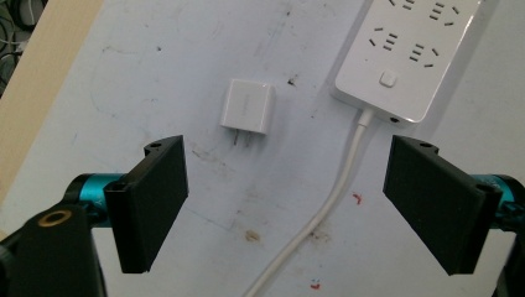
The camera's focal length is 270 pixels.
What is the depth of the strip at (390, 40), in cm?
23.7
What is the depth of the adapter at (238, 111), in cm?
26.4
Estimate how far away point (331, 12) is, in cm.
28.0
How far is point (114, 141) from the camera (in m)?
0.299
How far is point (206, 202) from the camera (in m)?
0.281
